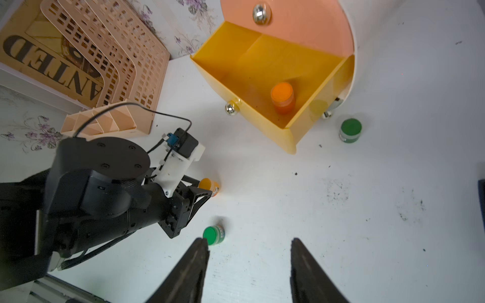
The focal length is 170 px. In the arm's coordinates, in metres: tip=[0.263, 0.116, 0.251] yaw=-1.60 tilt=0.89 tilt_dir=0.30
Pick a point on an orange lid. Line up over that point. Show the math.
Orange lid: at (282, 92)
Spot straight below the gripper: (295, 228)
Gap right in the image ~ 0.012 m, ignoring height (the point only appears left of the landing spot because of the viewpoint)
Gap up in the image ~ 0.178 m
Image right, in the arm's axes = (cos(yaw), sin(yaw)) = (cos(-1.60), sin(-1.60)) = (-0.029, -1.000)
Image up, in the arm's axes = (-sin(yaw), cos(yaw)) = (1.000, -0.029)
Move = gap right * image right + gap up * image up = 0.012 * (-0.029, -1.000) + 0.178 * (1.000, -0.029) = (0.178, -0.017) m
Target = tip + move = (0.263, 0.116) + (0.178, -0.017) = (0.441, 0.099) m
Length of the move = sqrt(0.178**2 + (-0.017)**2) = 0.179 m
Lined up before the move (within 0.02 m)? 0.179 >= 0.02, so no
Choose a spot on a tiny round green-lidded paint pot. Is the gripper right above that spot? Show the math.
Tiny round green-lidded paint pot: at (351, 128)
Spot straight below the gripper: (295, 228)
Gap right in the image ~ 0.111 m
Gap up in the image ~ 0.152 m
Image right, in the arm's axes = (cos(yaw), sin(yaw)) = (cos(-1.60), sin(-1.60)) = (-0.029, -1.000)
Image up, in the arm's axes = (-sin(yaw), cos(yaw)) = (1.000, -0.029)
Move = gap right * image right + gap up * image up = 0.111 * (-0.029, -1.000) + 0.152 * (1.000, -0.029) = (0.149, -0.115) m
Target = tip + move = (0.263, 0.116) + (0.149, -0.115) = (0.412, 0.001) m
Length of the move = sqrt(0.149**2 + (-0.115)**2) = 0.188 m
Lined up (within 0.02 m)? 0.188 >= 0.02, so no
